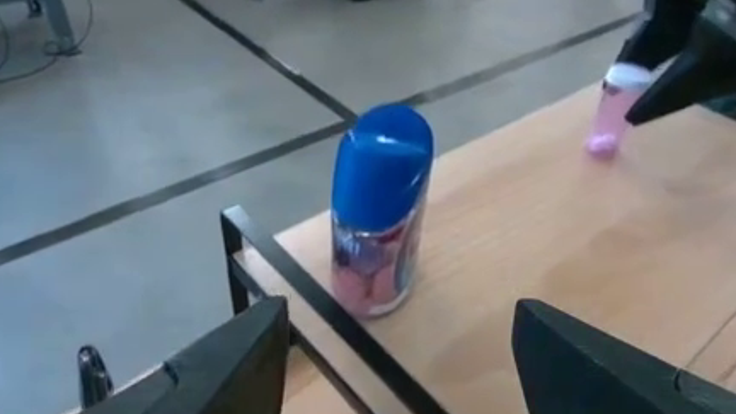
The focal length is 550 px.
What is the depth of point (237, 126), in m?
2.212
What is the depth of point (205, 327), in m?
1.472
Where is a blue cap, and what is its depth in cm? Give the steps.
Pixel: (385, 147)
Opposite edges: (338, 158), (428, 176)
Size in the image = √((428 − 338)² + (176 − 158)²) = 92 px
Real size ≈ 3.9 cm
Distance from the camera = focal length × real size / size in the image = 550 × 3.9 / 92 = 23.3 cm
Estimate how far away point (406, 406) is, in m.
0.209
